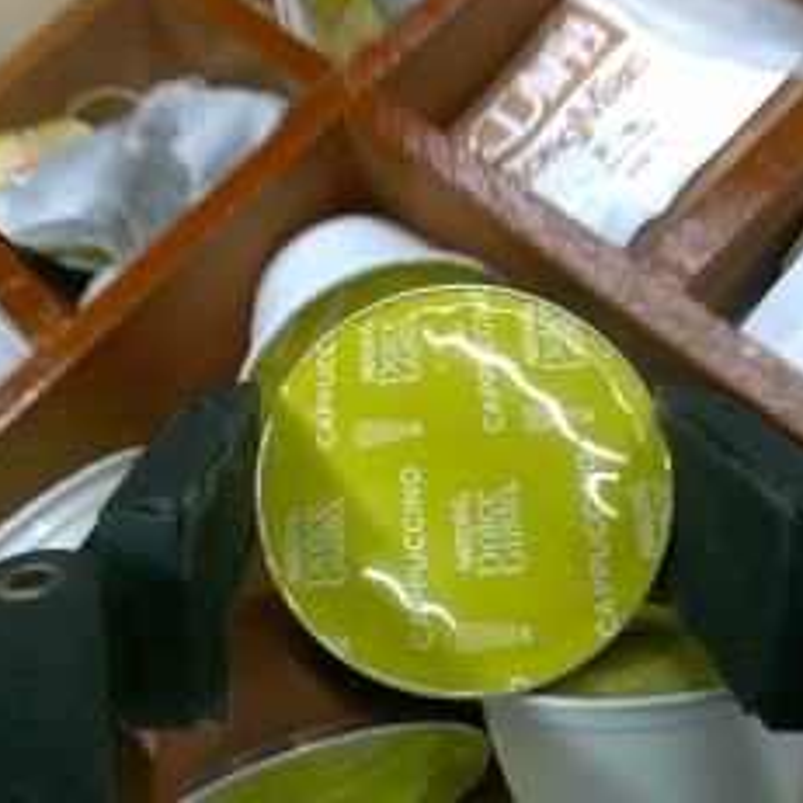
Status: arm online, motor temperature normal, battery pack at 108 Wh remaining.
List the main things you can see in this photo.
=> There are green-topped capsules, a divided wooden box, white packets, a tea bag and two black gripper jaws.
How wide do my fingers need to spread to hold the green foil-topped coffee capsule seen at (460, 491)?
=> about 4.5cm
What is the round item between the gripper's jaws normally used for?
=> It is put into a coffee machine to make a single drink.
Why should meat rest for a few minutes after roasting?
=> Resting helps the meat hold on to its juices when it is cut.
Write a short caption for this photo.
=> Gripper around a green-topped pod
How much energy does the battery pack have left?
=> 108 Wh
